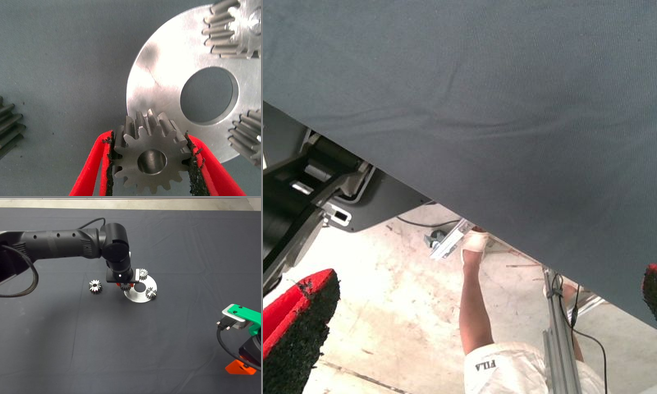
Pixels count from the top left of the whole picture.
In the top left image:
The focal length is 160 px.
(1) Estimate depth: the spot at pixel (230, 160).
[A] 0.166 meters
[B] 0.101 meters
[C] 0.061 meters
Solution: [A] 0.166 meters
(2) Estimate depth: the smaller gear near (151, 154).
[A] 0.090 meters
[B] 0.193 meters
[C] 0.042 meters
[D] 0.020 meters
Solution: [A] 0.090 meters
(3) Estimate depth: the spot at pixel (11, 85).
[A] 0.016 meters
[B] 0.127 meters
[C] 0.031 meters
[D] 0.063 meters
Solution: [B] 0.127 meters
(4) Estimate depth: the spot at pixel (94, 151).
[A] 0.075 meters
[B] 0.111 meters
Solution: [A] 0.075 meters
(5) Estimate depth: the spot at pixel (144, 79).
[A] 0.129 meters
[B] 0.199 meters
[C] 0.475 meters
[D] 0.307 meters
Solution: [A] 0.129 meters
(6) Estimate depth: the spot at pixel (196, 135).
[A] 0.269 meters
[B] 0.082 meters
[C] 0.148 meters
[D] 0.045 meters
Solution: [C] 0.148 meters
